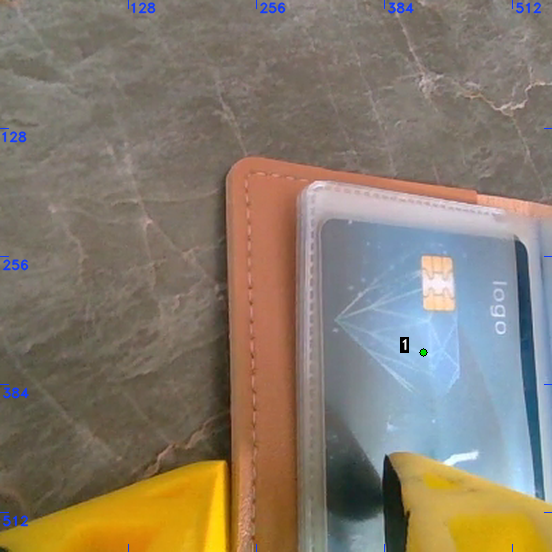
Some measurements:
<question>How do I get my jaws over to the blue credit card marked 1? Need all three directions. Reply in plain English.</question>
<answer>The hand-frame displacement from the fingertips to the blue credit card marked 1 is 0.021 m to the right, 0.016 m up and 0.018 m forward.</answer>
